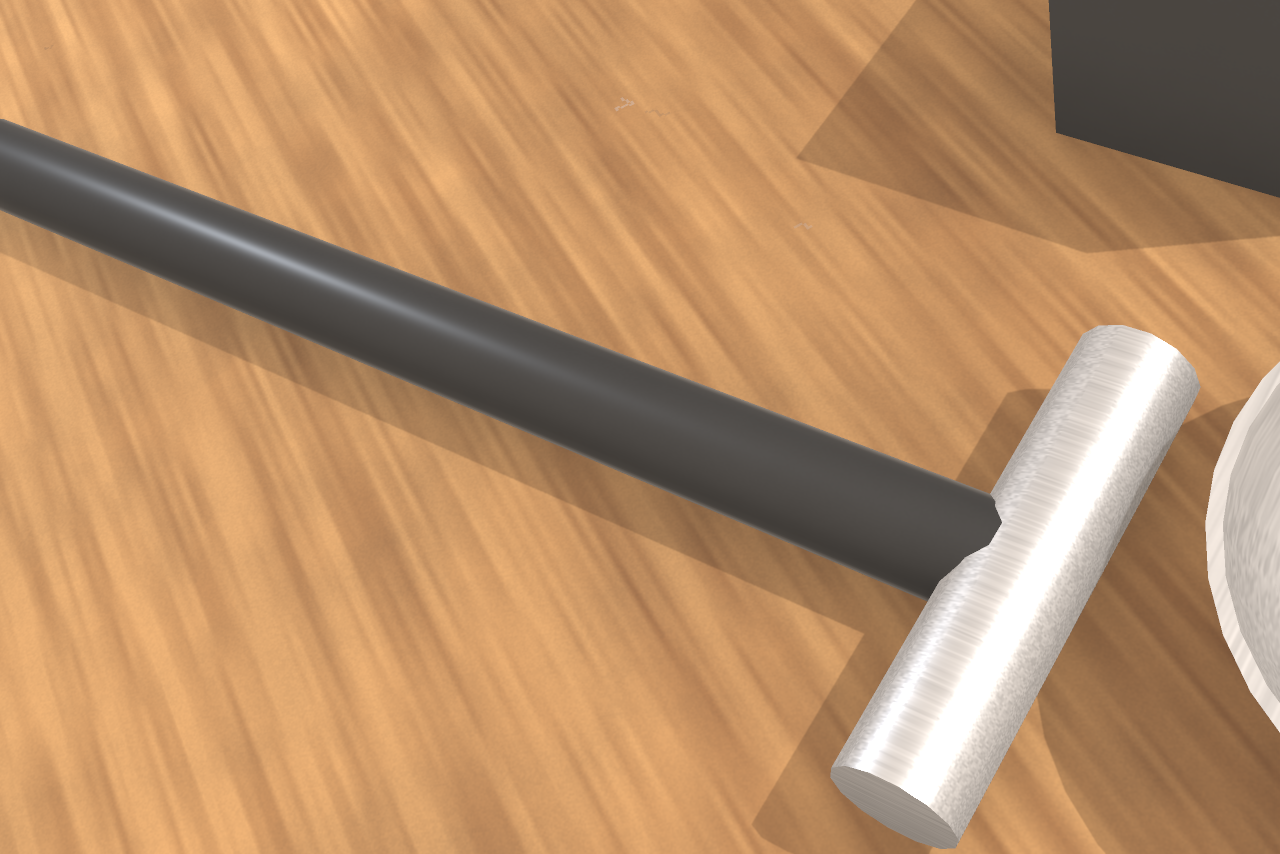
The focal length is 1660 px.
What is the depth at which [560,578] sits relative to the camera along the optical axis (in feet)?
1.221

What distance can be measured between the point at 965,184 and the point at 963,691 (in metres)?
0.151

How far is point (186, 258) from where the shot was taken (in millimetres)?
430

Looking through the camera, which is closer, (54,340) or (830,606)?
(830,606)

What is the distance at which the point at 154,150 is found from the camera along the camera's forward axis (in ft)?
1.614

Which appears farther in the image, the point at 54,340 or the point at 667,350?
the point at 54,340

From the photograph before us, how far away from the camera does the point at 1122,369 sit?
1.104 feet

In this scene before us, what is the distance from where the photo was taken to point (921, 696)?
307 mm

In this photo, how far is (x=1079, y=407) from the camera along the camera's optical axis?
334 millimetres

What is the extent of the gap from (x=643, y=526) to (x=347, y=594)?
2.78 inches

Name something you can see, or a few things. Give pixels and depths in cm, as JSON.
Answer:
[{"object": "hammer", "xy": [717, 457], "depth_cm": 35.2}]

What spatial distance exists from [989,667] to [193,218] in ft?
0.787

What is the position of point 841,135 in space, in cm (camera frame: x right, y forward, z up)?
(5.2, 42.9, 7.5)

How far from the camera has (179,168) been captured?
1.590ft

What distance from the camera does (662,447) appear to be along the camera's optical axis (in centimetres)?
35.8

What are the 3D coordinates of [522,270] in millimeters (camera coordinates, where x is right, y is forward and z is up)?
(-30, 429, 40)

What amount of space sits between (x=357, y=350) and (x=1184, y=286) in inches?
7.66

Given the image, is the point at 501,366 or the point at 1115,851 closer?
the point at 1115,851
